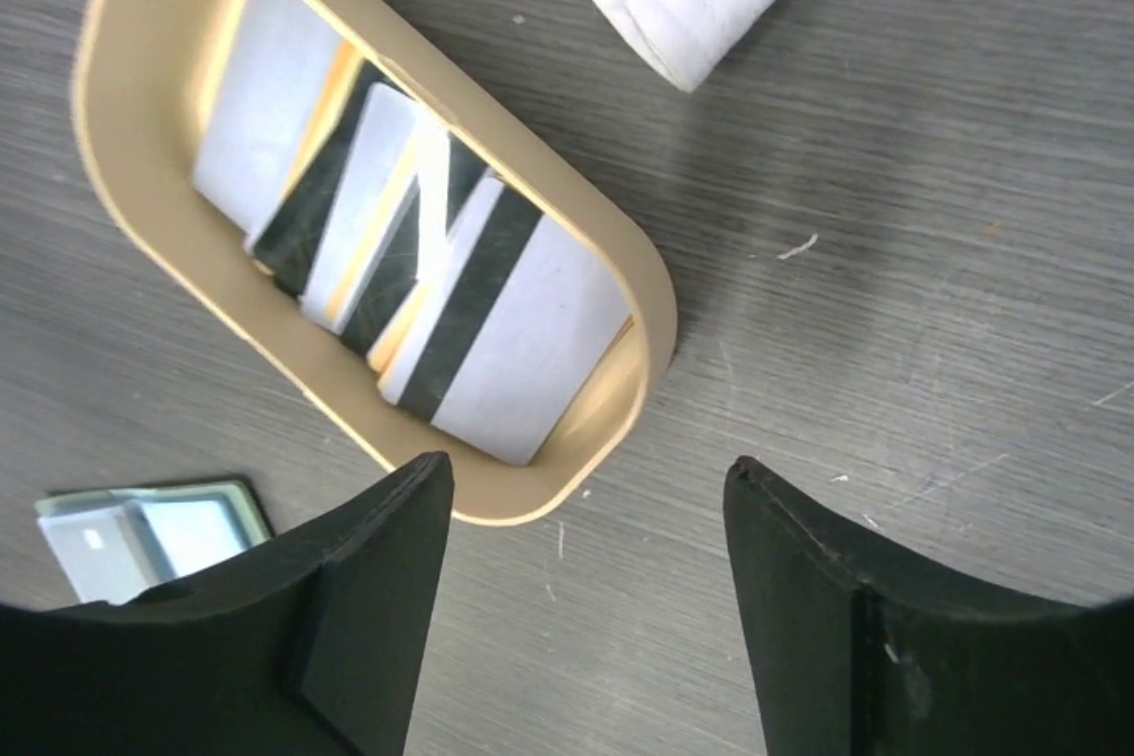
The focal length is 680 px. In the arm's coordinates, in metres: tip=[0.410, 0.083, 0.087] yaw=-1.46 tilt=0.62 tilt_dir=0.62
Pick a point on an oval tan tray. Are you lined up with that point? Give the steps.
Oval tan tray: at (151, 51)
Spot straight below the gripper: (627, 413)
Error right in the picture ≈ -0.154 m
Error up in the picture ≈ 0.095 m
Picture right, in the arm's axes = (cos(yaw), sin(yaw)) = (cos(-1.46), sin(-1.46)) = (0.111, -0.994)
Picture up, in the arm's axes = (-sin(yaw), cos(yaw)) = (0.994, 0.111)
Move = error right × picture right + error up × picture up = -0.154 × (0.111, -0.994) + 0.095 × (0.994, 0.111) = (0.077, 0.164) m
Target = tip + move = (0.410, 0.083) + (0.077, 0.164) = (0.487, 0.247) m
Length of the move = √(0.077² + 0.164²) = 0.181 m
Lined up (within 0.02 m)? 0.181 ≥ 0.02, so no
